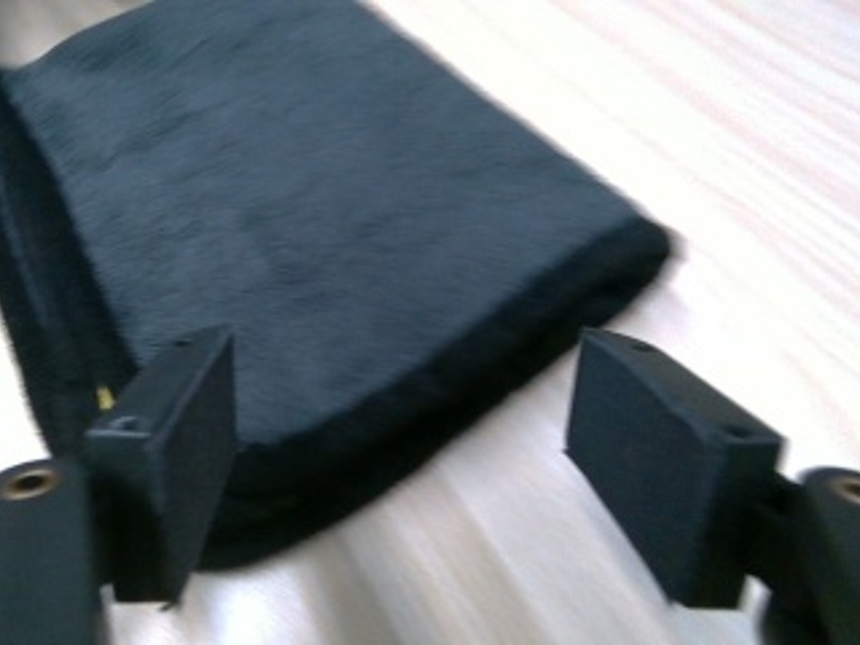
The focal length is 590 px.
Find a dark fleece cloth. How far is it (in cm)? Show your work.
Location: (237, 167)
Opposite edges: (30, 395), (450, 73)
Size in pixels = sqrt((450 - 30)**2 + (395 - 73)**2) = 529 px
Real size ~ 16.3 cm
Distance from the camera = focal length * real size / size in pixels = 590 * 16.3 / 529 = 18.2 cm
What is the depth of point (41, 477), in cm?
6.6
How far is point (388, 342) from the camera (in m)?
0.145
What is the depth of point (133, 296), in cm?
15.8
